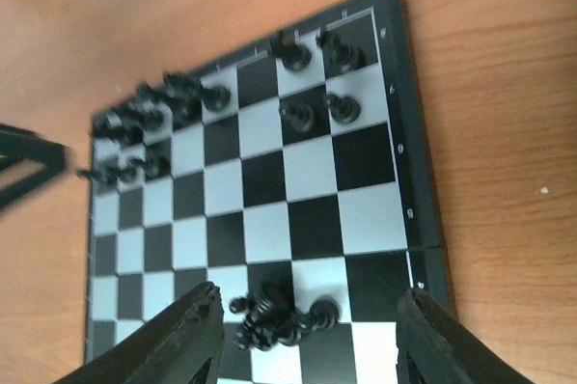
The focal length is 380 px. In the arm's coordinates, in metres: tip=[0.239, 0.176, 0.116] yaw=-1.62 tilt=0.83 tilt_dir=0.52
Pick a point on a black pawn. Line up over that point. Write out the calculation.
Black pawn: pixel (294, 55)
Spot straight below the gripper: (416, 274)
Error right in the picture ≈ -0.058 m
Error up in the picture ≈ 0.117 m
Picture right, in the arm's axes = (cos(yaw), sin(yaw)) = (cos(-1.62), sin(-1.62)) = (-0.049, -0.999)
Picture up, in the arm's axes = (-sin(yaw), cos(yaw)) = (0.999, -0.049)
Move = error right × picture right + error up × picture up = -0.058 × (-0.049, -0.999) + 0.117 × (0.999, -0.049) = (0.120, 0.052) m
Goal = tip + move = (0.239, 0.176) + (0.120, 0.052) = (0.359, 0.228) m
Length of the move = √(0.120² + 0.052²) = 0.131 m
Lined up before moving (within 0.02 m)? 0.131 ≥ 0.02, so no
